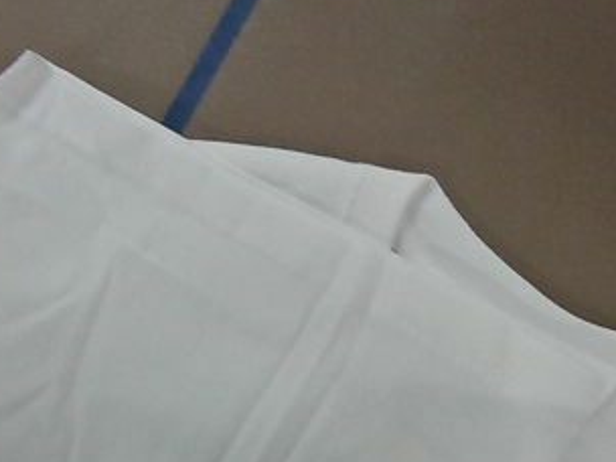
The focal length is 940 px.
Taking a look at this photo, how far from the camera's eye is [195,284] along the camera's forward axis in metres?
0.36

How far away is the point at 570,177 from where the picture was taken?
0.33 metres

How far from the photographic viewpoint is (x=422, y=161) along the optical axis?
34.4cm

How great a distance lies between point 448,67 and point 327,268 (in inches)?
3.46

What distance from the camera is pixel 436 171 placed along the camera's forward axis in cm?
34.3

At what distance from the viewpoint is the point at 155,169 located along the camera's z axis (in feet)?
1.20

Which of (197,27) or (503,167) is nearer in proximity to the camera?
(503,167)

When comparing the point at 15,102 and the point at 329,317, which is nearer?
the point at 329,317

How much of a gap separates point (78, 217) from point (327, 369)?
0.12 meters

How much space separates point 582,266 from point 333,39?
12.7 centimetres

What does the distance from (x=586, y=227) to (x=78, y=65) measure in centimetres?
21.1

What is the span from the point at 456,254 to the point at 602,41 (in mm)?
95

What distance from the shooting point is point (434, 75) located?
34.8 centimetres

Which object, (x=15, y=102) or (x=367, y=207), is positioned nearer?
(x=367, y=207)

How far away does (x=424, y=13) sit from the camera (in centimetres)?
35.2

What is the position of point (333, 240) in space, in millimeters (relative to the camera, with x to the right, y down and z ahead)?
(9, 3, 345)

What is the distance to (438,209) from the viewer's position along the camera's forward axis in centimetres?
33.9

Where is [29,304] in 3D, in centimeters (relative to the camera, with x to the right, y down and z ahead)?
(-10.8, 2.9, 37.3)

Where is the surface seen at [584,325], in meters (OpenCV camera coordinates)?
(0.096, 0.033, 0.324)

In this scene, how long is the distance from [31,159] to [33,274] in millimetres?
46

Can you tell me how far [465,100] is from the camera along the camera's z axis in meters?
0.34
